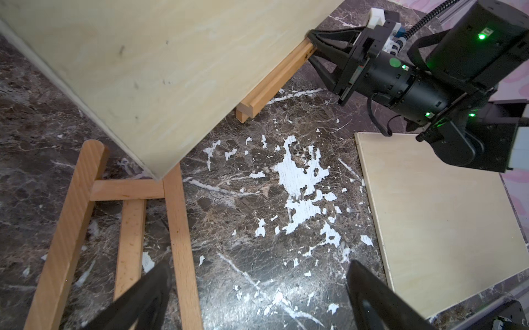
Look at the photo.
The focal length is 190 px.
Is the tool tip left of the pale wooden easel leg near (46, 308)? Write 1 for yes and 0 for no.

0

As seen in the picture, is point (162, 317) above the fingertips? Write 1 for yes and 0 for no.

0

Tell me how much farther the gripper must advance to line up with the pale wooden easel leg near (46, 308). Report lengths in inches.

approx. 0.9 in

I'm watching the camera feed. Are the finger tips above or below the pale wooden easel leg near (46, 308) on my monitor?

above

